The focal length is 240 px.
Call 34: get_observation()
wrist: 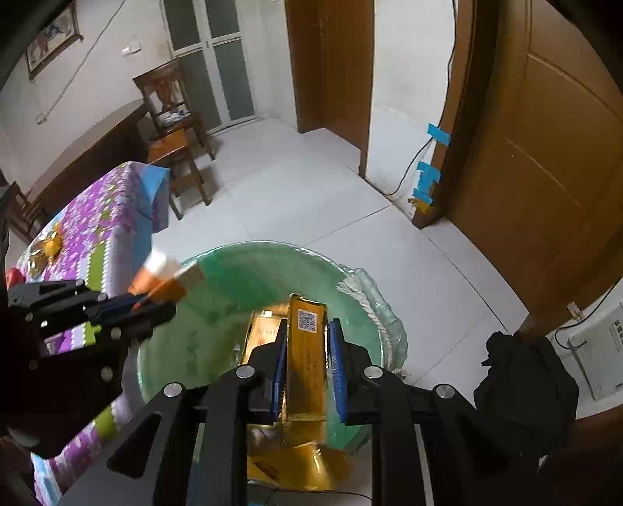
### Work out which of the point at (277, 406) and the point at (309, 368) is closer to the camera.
The point at (277, 406)

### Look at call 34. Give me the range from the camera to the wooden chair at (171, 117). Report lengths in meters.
1.392 meters

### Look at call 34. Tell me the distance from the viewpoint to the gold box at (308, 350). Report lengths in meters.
0.105 meters

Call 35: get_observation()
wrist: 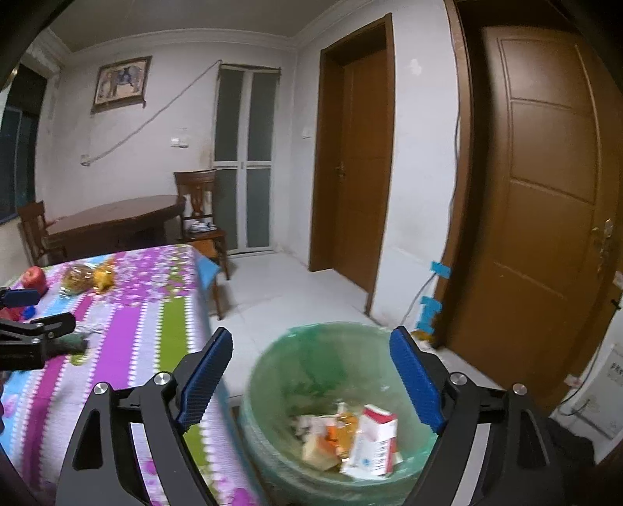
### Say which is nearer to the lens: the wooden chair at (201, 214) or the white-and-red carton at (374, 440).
The white-and-red carton

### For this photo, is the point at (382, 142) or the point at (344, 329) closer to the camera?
The point at (344, 329)

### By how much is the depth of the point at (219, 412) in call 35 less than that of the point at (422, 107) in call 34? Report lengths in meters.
0.608 meters

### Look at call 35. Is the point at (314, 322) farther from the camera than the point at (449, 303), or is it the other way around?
The point at (314, 322)

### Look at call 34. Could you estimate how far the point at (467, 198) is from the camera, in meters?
1.017 meters

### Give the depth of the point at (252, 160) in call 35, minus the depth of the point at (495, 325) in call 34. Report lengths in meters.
1.452 meters

